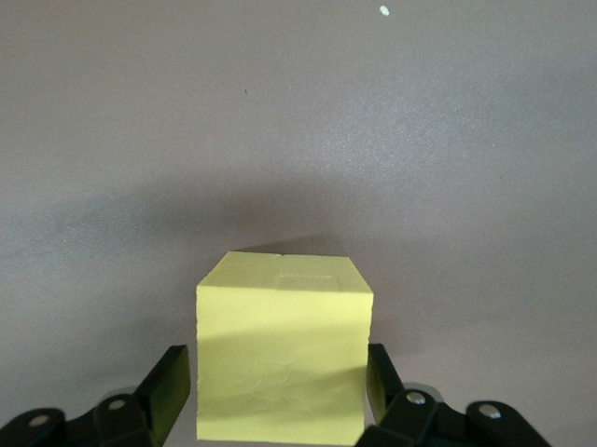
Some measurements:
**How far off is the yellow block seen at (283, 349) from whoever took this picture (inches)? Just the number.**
5.0

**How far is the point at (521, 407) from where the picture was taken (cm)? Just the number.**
19.4

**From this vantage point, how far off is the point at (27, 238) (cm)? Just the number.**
18.4

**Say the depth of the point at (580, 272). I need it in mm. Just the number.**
185

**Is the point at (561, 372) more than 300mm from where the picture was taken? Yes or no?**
no

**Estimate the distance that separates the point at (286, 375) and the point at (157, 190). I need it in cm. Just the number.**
11.1

